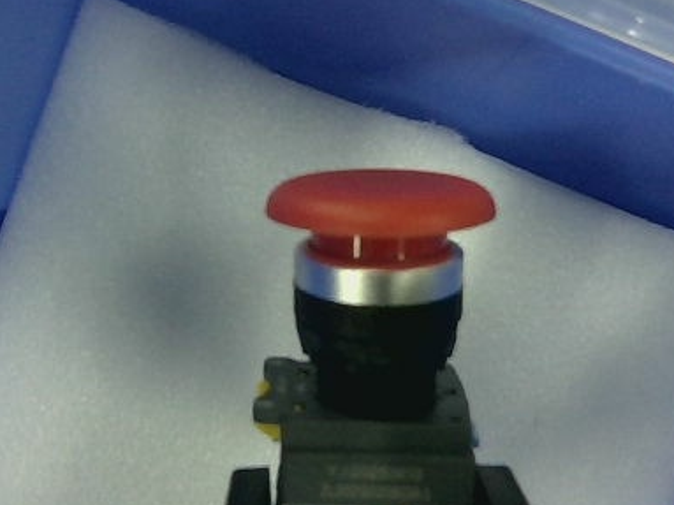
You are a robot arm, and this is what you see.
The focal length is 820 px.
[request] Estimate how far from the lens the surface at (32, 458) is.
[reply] ~19.0 cm
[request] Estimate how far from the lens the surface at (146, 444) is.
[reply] ~19.2 cm
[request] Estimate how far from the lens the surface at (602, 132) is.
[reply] ~17.2 cm
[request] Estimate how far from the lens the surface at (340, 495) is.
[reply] ~14.2 cm
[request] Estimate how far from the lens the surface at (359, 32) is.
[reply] ~16.4 cm
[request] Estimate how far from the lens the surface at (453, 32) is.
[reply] ~15.6 cm
